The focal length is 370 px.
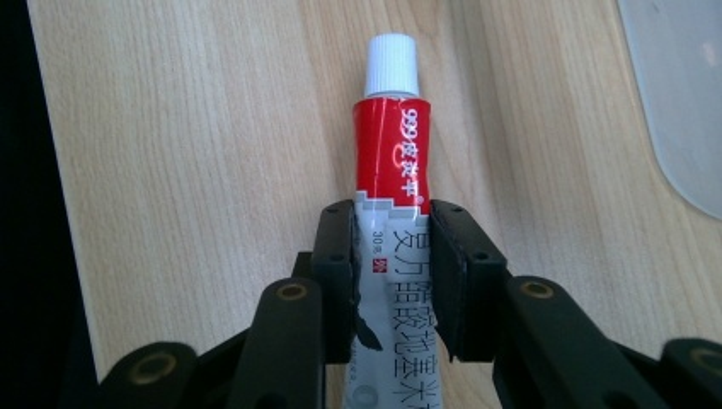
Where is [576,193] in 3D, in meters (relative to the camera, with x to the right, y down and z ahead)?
(0.066, -0.003, 0.113)

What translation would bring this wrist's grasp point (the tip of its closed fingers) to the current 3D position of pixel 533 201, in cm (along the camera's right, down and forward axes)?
(4.4, -0.7, 0.0)

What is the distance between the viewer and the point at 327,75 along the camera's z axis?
11.4 cm

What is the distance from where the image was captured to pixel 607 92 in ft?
0.376

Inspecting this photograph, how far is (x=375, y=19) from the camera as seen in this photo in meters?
0.115

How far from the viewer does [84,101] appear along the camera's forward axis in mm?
114

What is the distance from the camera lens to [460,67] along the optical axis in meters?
0.115

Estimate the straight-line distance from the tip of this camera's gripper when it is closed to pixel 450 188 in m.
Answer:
0.022

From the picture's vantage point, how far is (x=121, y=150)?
113mm

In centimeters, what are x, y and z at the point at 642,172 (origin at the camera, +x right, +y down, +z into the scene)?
(8.7, -1.0, 11.3)

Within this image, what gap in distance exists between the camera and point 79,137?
0.372 feet

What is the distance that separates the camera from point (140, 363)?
5.5 cm

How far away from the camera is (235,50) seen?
0.115m

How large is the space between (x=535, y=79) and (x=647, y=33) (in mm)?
39

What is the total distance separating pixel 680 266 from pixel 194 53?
0.534 ft

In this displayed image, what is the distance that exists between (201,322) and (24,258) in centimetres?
6.2

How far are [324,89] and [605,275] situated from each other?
0.337 ft

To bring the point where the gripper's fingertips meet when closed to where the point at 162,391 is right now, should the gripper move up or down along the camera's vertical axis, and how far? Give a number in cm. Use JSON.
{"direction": "down", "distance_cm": 1.9}

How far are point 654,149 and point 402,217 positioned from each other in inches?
3.49

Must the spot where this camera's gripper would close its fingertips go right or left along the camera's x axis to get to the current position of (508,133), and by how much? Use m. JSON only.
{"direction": "right", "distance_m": 0.037}

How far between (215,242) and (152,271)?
2.1 cm

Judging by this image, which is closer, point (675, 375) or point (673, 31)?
point (675, 375)

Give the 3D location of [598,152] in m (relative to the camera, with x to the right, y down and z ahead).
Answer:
(0.074, -0.016, 0.114)

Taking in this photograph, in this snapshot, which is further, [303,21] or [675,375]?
[303,21]
